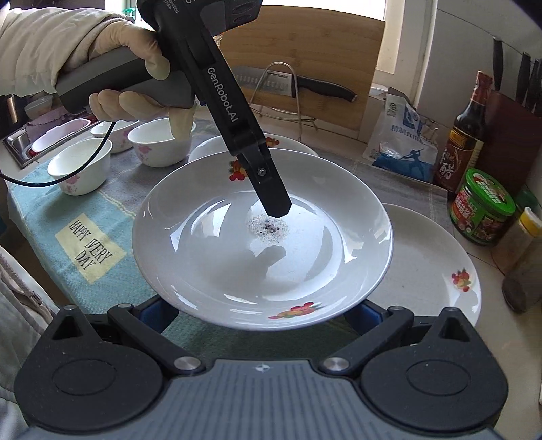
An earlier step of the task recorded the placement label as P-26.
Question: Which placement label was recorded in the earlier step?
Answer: The placement label recorded in the earlier step was P-26.

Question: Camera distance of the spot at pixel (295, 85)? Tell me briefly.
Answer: Its depth is about 42 cm.

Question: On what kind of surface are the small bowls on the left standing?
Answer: The small bowls are standing on a tabletop.

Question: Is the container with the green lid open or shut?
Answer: The container with the green lid is shut.

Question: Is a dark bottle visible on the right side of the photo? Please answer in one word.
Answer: Yes

